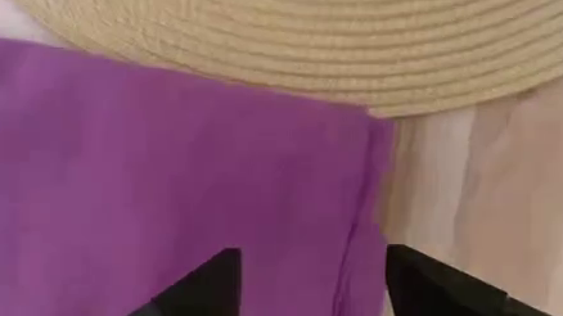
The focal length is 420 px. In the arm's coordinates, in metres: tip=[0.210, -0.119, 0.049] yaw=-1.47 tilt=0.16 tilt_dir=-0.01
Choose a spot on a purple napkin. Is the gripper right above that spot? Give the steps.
Purple napkin: at (75, 168)
Where the gripper would land: (306, 221)
Gap right in the picture ≈ -0.082 m
Gap up in the picture ≈ 0.020 m
Picture right, in the arm's axes = (cos(yaw), sin(yaw)) = (cos(-1.47), sin(-1.47)) = (0.101, -0.995)
Picture up, in the arm's axes = (-sin(yaw), cos(yaw)) = (0.995, 0.101)
Move = gap right × picture right + gap up × picture up = -0.082 × (0.101, -0.995) + 0.020 × (0.995, 0.101) = (0.012, 0.084) m
Goal = tip + move = (0.210, -0.119) + (0.012, 0.084) = (0.222, -0.035) m
Length of the move = √(0.012² + 0.084²) = 0.085 m
Lined up (within 0.02 m)? 0.085 ≥ 0.02, so no
